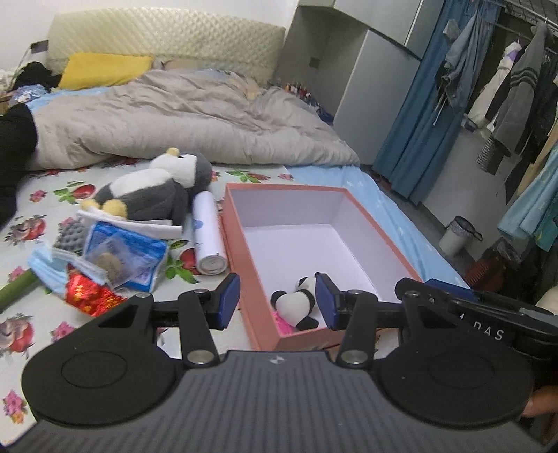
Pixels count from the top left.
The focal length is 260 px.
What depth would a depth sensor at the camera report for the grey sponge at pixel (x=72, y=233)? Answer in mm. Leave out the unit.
381
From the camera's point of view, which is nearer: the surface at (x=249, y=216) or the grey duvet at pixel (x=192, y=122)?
surface at (x=249, y=216)
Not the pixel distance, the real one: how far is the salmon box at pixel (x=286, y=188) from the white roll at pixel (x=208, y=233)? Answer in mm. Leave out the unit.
205
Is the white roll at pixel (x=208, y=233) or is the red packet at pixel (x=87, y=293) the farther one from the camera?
white roll
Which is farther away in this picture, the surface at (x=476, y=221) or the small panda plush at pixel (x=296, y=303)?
surface at (x=476, y=221)
